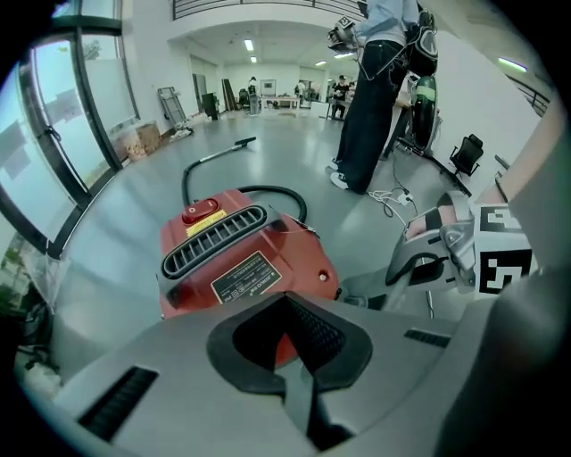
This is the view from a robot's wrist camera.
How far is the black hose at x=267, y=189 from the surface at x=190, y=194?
21.7 inches.
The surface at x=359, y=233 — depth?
25.5 inches.
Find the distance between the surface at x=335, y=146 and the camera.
55.8 inches.
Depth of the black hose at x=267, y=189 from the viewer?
32.9 inches.
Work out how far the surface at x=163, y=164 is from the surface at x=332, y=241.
74.2 inches.
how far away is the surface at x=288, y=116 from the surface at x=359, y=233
135.0 inches.
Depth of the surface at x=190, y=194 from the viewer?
32.7 inches.
